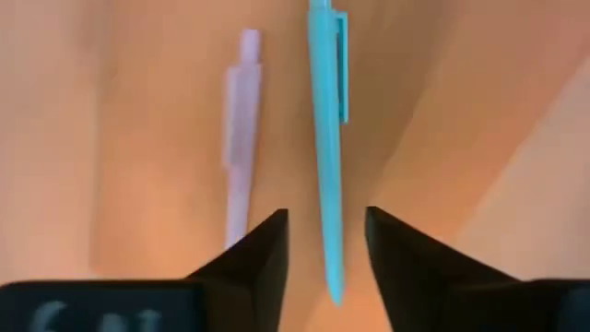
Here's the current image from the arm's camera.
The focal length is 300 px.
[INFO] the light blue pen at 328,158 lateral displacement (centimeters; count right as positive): +0.2
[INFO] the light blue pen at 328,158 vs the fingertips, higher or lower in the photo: higher
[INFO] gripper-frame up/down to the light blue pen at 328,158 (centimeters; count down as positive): -1.9
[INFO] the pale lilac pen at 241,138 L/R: left
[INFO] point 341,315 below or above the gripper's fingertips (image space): below
